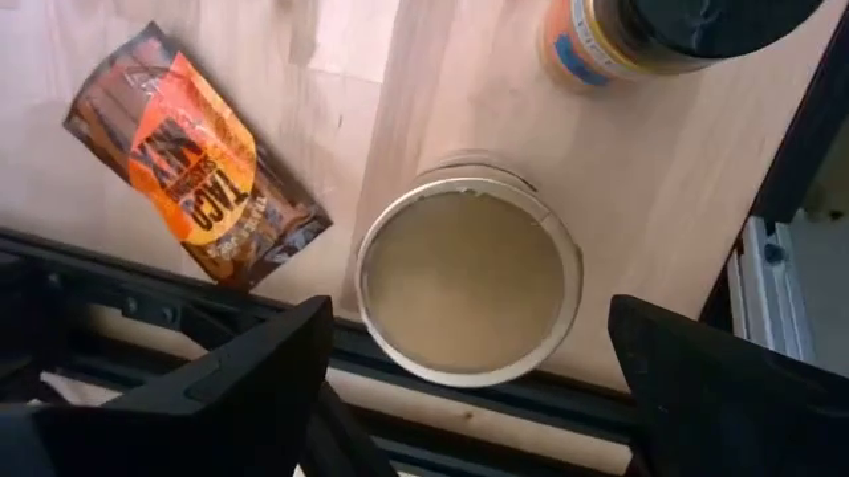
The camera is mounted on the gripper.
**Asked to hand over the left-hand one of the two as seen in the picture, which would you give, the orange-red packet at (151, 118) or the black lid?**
the orange-red packet

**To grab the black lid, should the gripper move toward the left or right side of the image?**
right

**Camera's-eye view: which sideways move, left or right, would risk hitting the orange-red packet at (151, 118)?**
left

